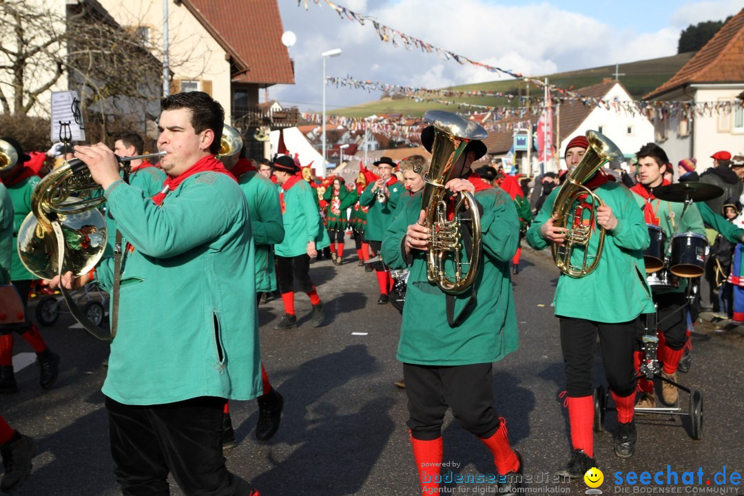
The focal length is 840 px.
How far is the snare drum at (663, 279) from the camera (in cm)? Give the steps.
Edge pixels: (647, 281), (681, 280)
Physical span ~ 22.1 cm
Apparent span = sqrt((681 - 647)**2 + (281 - 280)**2) = 34 px
Distance = focal length * physical span / apparent span = 840 * 22.1 / 34 = 546.0 cm
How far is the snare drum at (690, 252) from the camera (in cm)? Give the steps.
Edge pixels: (688, 231), (688, 278)
Physical span ~ 30.4 cm
Apparent span = 278 - 231 = 47 px
Distance = focal length * physical span / apparent span = 840 * 30.4 / 47 = 543.3 cm
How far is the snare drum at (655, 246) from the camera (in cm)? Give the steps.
Edge pixels: (654, 225), (650, 273)
Physical span ~ 31.0 cm
Apparent span = sqrt((654 - 650)**2 + (273 - 225)**2) = 48 px
Distance = focal length * physical span / apparent span = 840 * 31.0 / 48 = 542.5 cm
